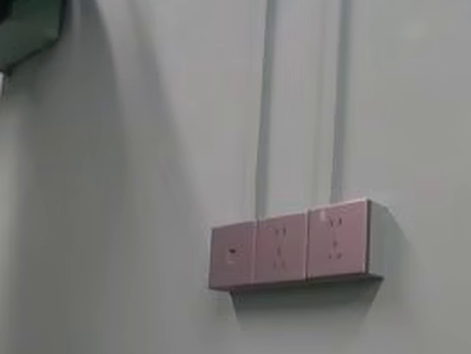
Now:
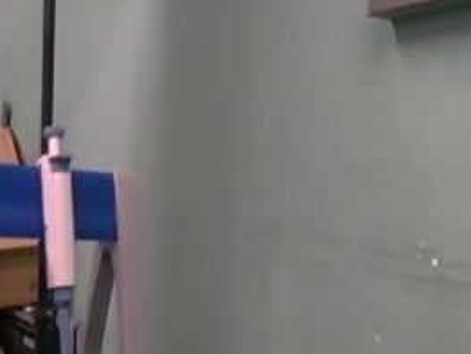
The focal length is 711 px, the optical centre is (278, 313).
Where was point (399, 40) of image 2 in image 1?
[237, 312]
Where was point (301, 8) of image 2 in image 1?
[147, 272]
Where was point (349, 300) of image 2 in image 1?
out of view
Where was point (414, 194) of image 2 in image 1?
out of view
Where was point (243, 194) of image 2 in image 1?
out of view
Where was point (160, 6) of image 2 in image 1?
[12, 253]
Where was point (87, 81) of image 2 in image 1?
out of view
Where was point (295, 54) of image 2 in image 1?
[142, 313]
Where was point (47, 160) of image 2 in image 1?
out of view
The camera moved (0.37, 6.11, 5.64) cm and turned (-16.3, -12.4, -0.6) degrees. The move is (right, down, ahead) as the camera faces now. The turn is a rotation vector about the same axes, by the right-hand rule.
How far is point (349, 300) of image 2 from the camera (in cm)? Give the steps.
Same point in image 1: out of view, so can't triangulate
Estimated depth ~ 97.0 cm
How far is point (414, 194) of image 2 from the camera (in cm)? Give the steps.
Same point in image 1: out of view, so can't triangulate
Estimated depth ~ 86.2 cm
